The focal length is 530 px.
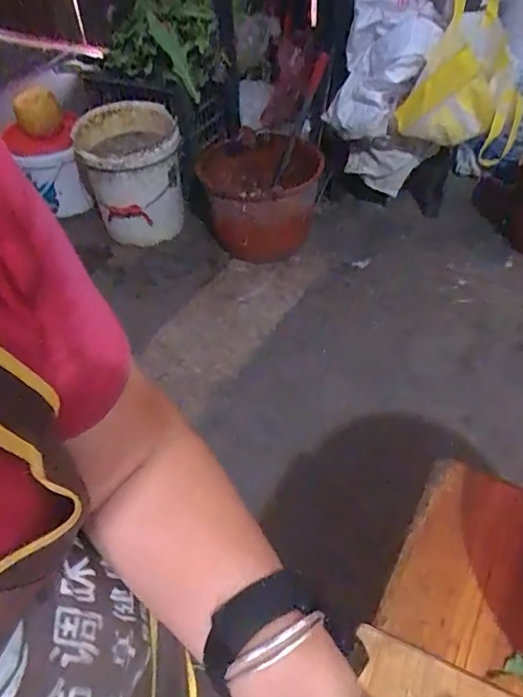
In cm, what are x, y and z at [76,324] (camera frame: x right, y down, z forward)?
(-8.9, -1.2, 25.3)

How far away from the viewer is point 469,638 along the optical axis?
39.2 cm

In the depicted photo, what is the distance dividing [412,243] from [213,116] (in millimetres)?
641

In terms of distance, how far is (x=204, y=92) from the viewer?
140.9 cm

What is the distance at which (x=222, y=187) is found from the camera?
56.79 inches

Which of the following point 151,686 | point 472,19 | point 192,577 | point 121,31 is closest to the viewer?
point 192,577

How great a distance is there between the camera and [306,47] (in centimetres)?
134.2

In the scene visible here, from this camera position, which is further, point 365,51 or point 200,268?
point 200,268

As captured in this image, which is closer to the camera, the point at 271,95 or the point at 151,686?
the point at 151,686

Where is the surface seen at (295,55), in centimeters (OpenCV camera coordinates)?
(9.0, -78.2, 140.6)

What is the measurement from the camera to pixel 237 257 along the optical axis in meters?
1.50

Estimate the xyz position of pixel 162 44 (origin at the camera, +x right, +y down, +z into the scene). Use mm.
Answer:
(-257, -787, 1366)

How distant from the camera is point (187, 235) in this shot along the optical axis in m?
1.54

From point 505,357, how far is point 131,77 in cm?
120.5

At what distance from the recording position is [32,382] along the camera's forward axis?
223mm

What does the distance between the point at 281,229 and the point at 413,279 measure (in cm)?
36.9

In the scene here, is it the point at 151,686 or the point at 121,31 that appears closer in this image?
the point at 151,686

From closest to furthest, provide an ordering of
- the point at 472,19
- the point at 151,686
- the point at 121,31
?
the point at 151,686 → the point at 472,19 → the point at 121,31

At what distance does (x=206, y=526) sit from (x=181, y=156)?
136.0 cm

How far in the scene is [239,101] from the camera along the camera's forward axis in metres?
1.43

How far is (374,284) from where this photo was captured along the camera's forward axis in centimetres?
138.3

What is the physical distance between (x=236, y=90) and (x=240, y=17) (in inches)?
6.61

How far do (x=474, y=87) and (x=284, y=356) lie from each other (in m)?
0.71
